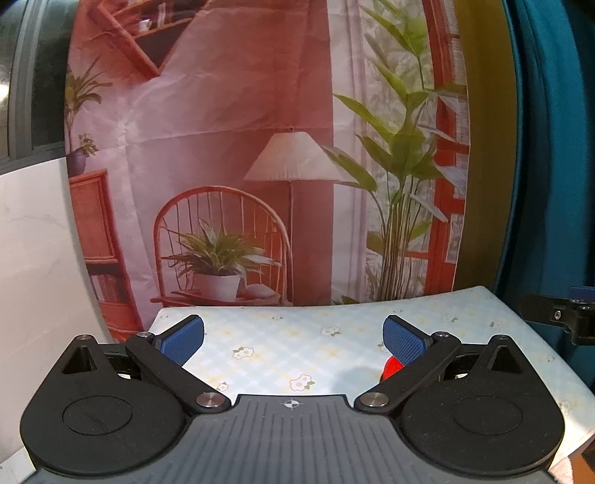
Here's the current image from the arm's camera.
In the actual world, the spot at (502, 327) is how far from the spot at (163, 380)?
My estimate is 0.726 meters.
the depth at the spot at (360, 416)?
I'd say 0.054 meters.
What's the spatial distance between the spot at (215, 53) and the spot at (255, 175)?
It's about 0.324 meters.
Compare the spot at (215, 53) with the spot at (206, 301): which one is closer to the camera?
I'd say the spot at (215, 53).
Can you tell if the spot at (163, 380) is more than 0.1 meters away from the camera? (yes/no)
No
